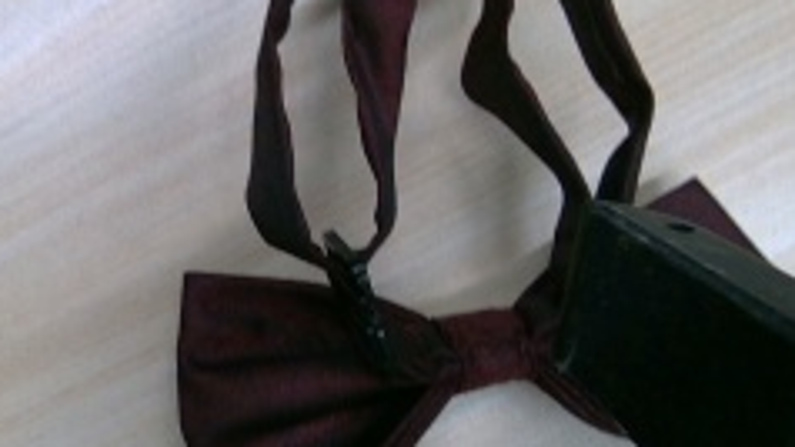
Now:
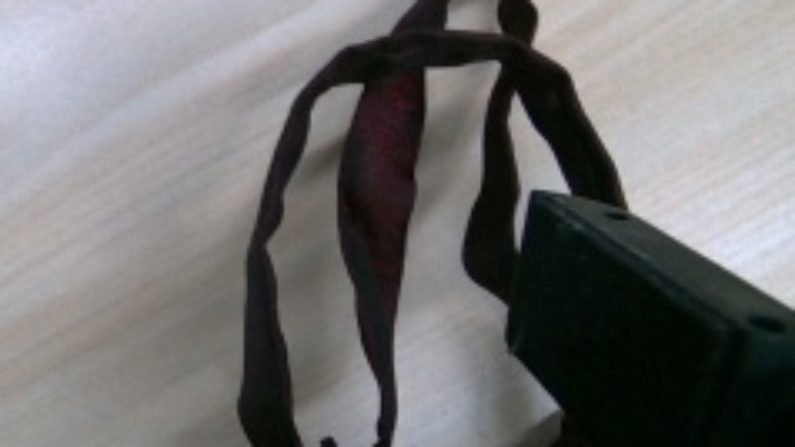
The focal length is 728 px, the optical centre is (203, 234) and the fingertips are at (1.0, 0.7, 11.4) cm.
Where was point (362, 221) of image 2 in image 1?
[365, 35]
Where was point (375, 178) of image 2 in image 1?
out of view
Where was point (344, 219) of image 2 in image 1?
[349, 37]
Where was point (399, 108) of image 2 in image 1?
out of view
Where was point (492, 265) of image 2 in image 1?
[486, 79]
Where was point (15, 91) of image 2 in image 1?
out of view
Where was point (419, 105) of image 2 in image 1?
out of view
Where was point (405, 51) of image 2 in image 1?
out of view
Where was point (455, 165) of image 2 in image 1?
[459, 12]
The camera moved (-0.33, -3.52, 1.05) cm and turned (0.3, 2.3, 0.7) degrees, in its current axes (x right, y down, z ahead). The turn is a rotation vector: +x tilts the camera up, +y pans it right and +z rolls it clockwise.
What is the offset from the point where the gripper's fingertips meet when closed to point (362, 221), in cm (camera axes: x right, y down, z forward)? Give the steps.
Match in image 1: (365, 35)
Lens distortion: small
Corrected for the turn = (365, 35) rotated by (-0.3, -2.3, -0.7) degrees = (332, 39)
Shift in y = 39 - 221 = -182 px
Pixels from centre = 39 - 234 = -195 px
Depth = (focal length · move down - pixels from centre · move ahead) / shift = (728 · (-3.52) - (-195) · 1.05) / (-182) = (-2562.56 - (-204.75)) / (-182) = -2357.81 / (-182) = 13.0 cm
Right of the camera = (x - centre x) · depth / focal length = (362 - 203) · 13.0 / 728 = 2.8 cm
Down from the camera = (y - centre y) · depth / focal length = (221 - 234) · 13.0 / 728 = -0.2 cm
Offset = (right, down, depth) - fingertips = (2.8, -0.2, 13.0) - (1.0, 0.7, 11.4) = (1.8, -0.9, 1.6) cm
Would closing now pinch that exact spot? no
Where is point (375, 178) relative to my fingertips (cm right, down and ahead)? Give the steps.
Match in image 1: out of view, so can't triangulate
Depth ≈ 12.8 cm
Right of the camera = (x - centre x) · depth / focal length = (375 - 203) · 12.8 / 728 = 3.0 cm
Down from the camera = (y - centre y) · depth / focal length = (178 - 234) · 12.8 / 728 = -1.0 cm
Offset = (right, down, depth) - fingertips = (3.0, -1.0, 12.8) - (1.0, 0.7, 11.4) = (2.0, -1.7, 1.4) cm
Would closing now pinch that exact spot? no
